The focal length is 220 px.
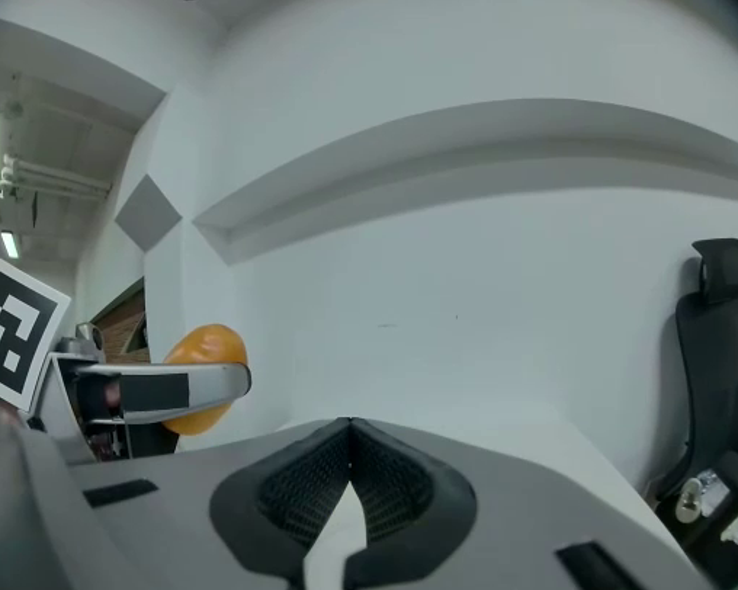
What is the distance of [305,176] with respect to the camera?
21.58 inches

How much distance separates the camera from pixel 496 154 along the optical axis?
46.9 cm

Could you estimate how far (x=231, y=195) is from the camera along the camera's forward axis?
0.55 meters

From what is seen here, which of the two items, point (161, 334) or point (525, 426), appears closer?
point (525, 426)

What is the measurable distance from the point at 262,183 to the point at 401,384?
653 millimetres

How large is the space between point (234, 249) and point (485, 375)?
2.927 ft

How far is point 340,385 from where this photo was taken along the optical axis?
578 millimetres

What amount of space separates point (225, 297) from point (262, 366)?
290 millimetres

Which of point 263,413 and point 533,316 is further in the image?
point 263,413

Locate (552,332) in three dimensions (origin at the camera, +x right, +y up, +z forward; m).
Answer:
(0.424, -0.079, 0.421)

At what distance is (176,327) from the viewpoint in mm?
569

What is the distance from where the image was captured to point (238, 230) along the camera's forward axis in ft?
2.37

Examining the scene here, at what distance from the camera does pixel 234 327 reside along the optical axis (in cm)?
71.6

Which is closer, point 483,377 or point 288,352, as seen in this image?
point 483,377

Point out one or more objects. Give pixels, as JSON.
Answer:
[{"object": "food", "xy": [202, 343]}]

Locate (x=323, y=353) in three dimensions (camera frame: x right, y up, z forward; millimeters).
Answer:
(-129, -166, 596)

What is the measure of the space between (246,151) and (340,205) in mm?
330

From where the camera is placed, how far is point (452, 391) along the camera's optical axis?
48.7 cm
